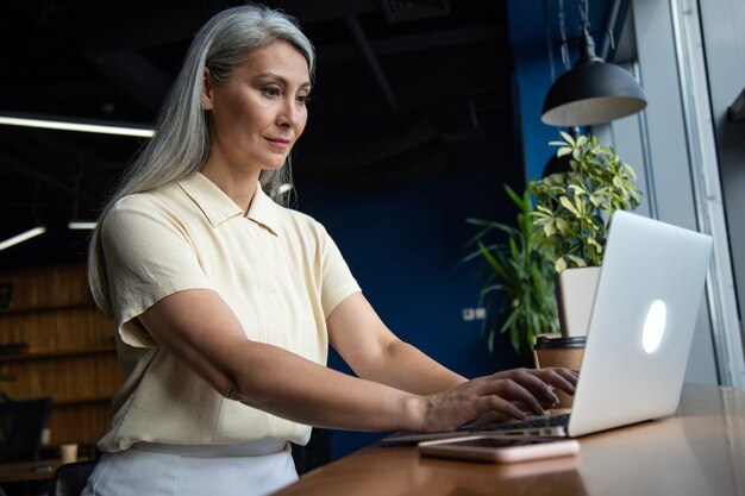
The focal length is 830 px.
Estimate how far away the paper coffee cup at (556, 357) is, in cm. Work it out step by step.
Endpoints: (559, 336), (559, 409)
Actual span ≈ 15.0 cm
Apparent span = 409 − 336 = 73 px
Distance from the camera = focal length × actual span ÷ apparent span = 830 × 15.0 ÷ 73 = 170.5 cm
